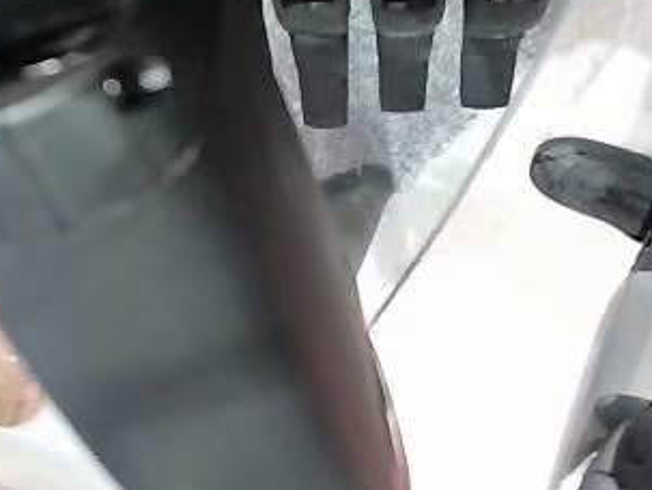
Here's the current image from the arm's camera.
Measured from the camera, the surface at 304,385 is 69 millimeters away.
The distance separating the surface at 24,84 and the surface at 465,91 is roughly 144 millimeters.
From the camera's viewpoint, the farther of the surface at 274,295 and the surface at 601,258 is the surface at 601,258.
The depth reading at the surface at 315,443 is 73 millimeters.
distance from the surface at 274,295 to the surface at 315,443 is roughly 21 millimeters
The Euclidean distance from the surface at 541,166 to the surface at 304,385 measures 610 millimeters.
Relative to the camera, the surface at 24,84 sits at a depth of 45 millimeters.
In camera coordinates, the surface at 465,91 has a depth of 172 millimeters.
